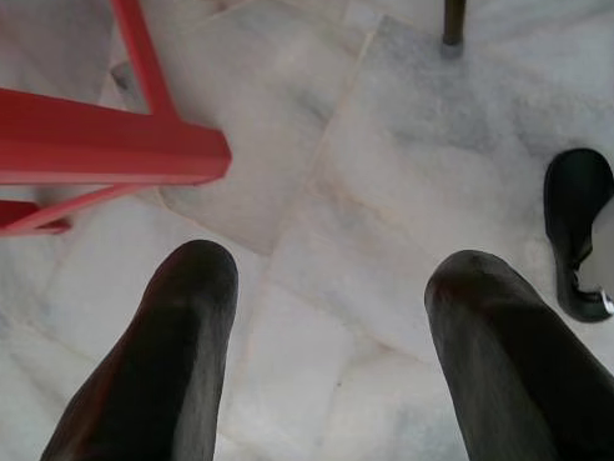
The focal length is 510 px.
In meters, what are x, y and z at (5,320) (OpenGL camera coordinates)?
(-0.507, -0.151, -0.822)

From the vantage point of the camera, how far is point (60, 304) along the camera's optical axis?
78.1 centimetres

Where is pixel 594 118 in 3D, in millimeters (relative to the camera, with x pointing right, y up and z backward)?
(312, 122, -553)

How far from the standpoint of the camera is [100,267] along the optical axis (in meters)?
0.744

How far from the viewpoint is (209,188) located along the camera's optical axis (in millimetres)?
674

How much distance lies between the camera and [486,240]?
59.9 centimetres

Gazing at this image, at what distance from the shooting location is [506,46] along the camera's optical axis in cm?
56.3

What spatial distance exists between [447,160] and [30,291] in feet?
2.190

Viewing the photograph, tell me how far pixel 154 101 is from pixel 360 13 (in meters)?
0.259

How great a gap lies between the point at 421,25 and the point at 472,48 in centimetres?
6.3

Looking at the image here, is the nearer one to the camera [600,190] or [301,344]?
[600,190]

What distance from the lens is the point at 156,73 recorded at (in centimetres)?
57.5

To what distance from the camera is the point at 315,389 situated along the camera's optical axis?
681mm

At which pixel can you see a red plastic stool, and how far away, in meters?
(33, 141), 0.388 meters

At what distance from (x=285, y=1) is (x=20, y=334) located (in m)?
0.669

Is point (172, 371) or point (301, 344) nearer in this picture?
point (172, 371)

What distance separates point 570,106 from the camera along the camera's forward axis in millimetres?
556

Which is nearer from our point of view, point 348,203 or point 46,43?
point 348,203
